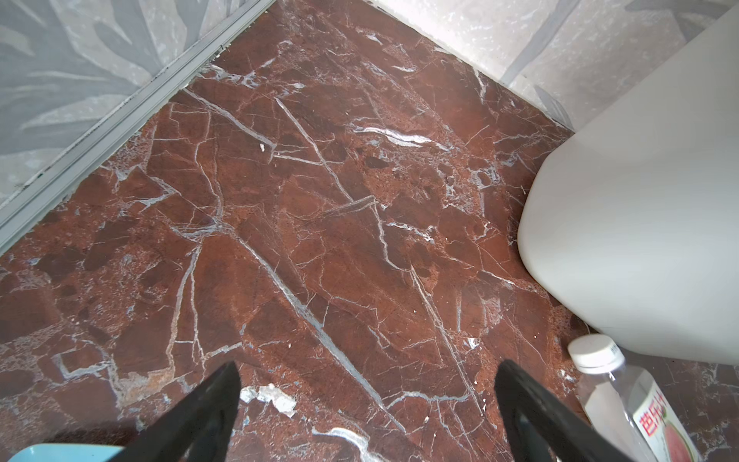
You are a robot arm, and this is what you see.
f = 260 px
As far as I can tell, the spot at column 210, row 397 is 0.078m from the camera.
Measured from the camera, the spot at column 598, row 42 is 0.352m away.
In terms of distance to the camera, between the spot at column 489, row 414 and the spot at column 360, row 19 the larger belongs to the spot at column 360, row 19.
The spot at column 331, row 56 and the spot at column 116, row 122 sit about 0.252m from each other.
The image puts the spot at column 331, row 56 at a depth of 0.331m.
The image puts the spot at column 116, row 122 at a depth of 0.282m.
